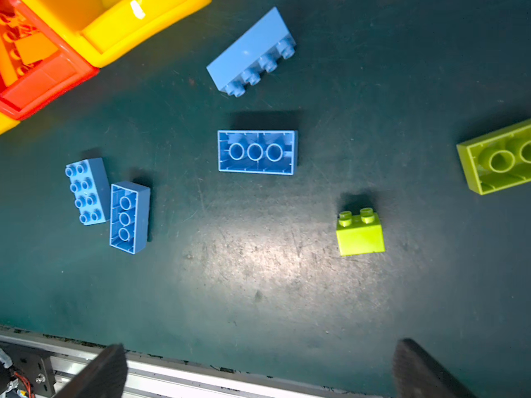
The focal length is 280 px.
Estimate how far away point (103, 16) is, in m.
0.218
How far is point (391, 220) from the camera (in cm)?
22.2
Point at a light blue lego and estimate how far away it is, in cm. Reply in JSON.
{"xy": [265, 44], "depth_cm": 19.6}
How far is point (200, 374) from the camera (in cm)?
32.2
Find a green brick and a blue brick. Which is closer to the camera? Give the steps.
Green brick: pixel (525, 152), depth ≈ 17.5 cm
Blue brick: pixel (130, 195), depth ≈ 28.0 cm
Comparison: 17.5 < 28.0
Closer: green brick
